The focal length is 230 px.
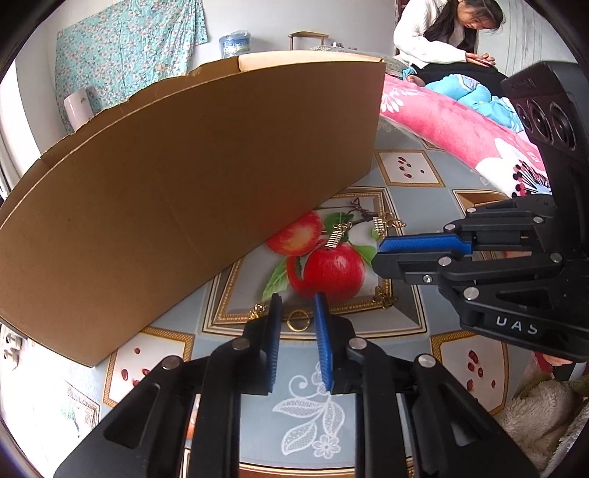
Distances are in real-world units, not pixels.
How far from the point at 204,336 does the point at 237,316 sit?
23mm

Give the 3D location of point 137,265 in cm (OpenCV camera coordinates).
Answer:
(-7.7, 0.9, 9.1)

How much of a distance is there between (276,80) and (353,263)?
11.6cm

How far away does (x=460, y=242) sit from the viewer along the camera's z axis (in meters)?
0.107

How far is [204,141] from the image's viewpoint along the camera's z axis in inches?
3.15

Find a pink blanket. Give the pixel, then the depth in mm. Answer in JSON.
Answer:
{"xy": [442, 121], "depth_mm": 274}

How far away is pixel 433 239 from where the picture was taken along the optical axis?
116 millimetres

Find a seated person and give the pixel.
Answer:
(431, 37)

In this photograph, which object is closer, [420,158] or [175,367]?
[175,367]

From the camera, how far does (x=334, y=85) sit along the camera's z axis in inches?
4.11

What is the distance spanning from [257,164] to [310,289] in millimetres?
77

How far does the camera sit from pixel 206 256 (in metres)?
0.124

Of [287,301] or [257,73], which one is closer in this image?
[257,73]

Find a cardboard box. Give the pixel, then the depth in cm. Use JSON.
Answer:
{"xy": [184, 184], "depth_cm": 8.6}

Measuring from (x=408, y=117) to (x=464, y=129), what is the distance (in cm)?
10.7

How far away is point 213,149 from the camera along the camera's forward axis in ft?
0.282

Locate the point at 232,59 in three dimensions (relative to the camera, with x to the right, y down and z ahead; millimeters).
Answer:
(-84, -252, 215)

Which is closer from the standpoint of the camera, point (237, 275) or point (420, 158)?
point (237, 275)

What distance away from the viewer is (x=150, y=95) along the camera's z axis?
181 millimetres

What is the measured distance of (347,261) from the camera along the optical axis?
146 millimetres

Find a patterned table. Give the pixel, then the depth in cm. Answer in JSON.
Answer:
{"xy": [297, 407], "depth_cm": 9.2}
